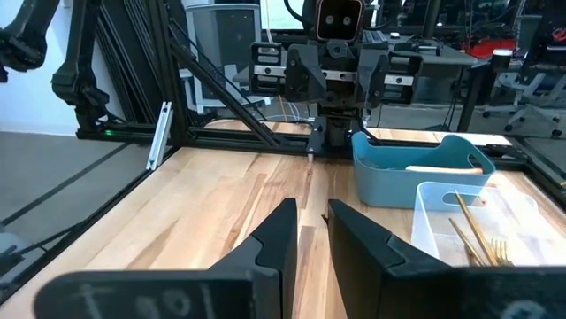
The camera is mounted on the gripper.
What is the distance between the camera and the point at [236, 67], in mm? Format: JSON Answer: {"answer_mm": 1990}
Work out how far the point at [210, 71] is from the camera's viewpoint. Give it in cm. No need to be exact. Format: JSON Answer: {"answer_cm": 60}
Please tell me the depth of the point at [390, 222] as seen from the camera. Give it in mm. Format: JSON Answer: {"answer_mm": 438}
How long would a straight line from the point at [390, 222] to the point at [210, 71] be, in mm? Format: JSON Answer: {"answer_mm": 460}
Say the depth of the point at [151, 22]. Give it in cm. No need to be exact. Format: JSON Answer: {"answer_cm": 55}
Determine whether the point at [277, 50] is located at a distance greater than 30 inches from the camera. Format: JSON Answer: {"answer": false}
